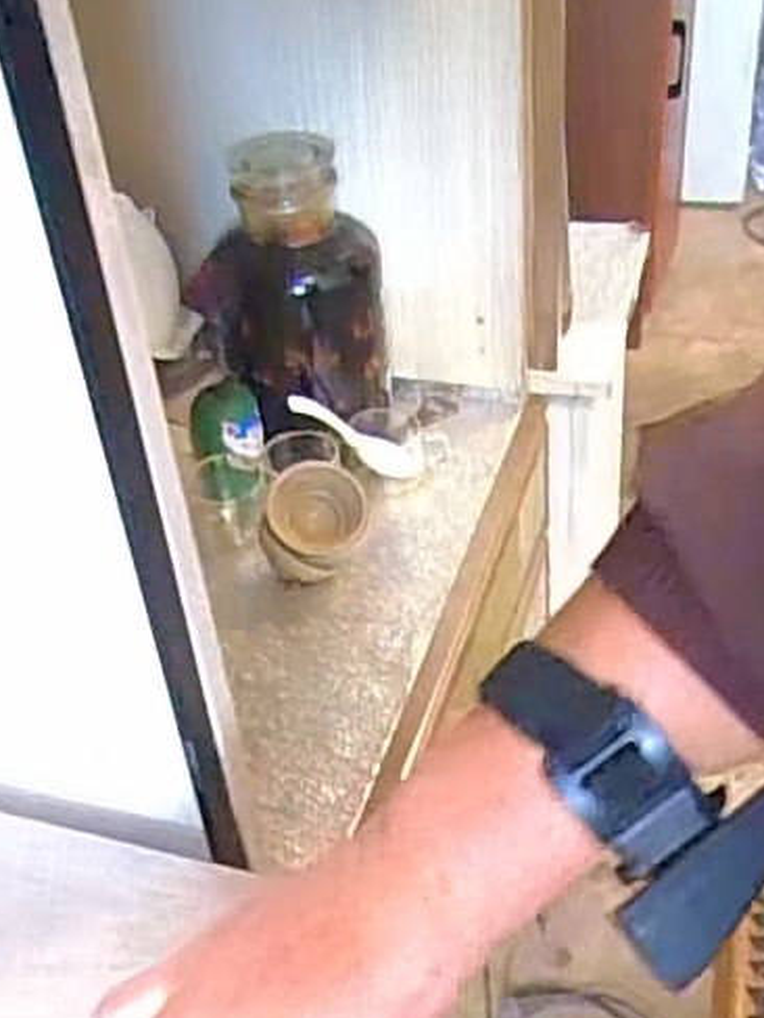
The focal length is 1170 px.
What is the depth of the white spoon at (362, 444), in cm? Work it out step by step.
Edges: (288, 409), (424, 455)
True size across the view ≈ 12.0 cm
Size in pixels = √((424 − 288)² + (455 − 409)²) = 144 px
Depth = focal length × true size / size in pixels = 1170 × 12.0 / 144 = 97.5 cm
